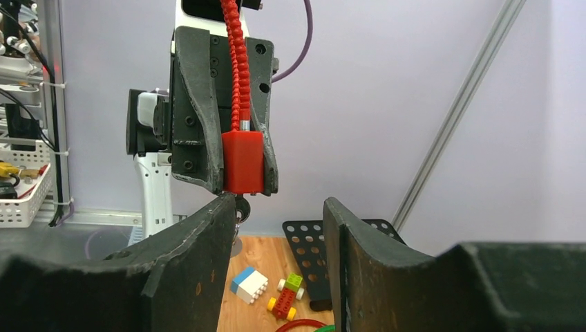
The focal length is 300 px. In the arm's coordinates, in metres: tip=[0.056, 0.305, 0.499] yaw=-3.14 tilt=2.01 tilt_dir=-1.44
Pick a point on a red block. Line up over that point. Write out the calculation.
Red block: pixel (242, 142)
Where the gripper would land: (278, 200)
Offset right in the picture ≈ -0.024 m
Offset up in the picture ≈ 0.006 m
Picture right, in the arm's axes = (cos(yaw), sin(yaw)) = (cos(-3.14), sin(-3.14)) = (-1.000, -0.002)
Picture up, in the arm's axes = (-sin(yaw), cos(yaw)) = (0.002, -1.000)
Move = offset right × picture right + offset up × picture up = -0.024 × (-1.000, -0.002) + 0.006 × (0.002, -1.000) = (0.024, -0.006) m
New position = tip + move = (0.056, 0.305) + (0.024, -0.006) = (0.080, 0.299) m
Length of the move = √(0.024² + (-0.006)²) = 0.025 m
Lined up already (within 0.02 m)? 0.025 ≥ 0.02, so no
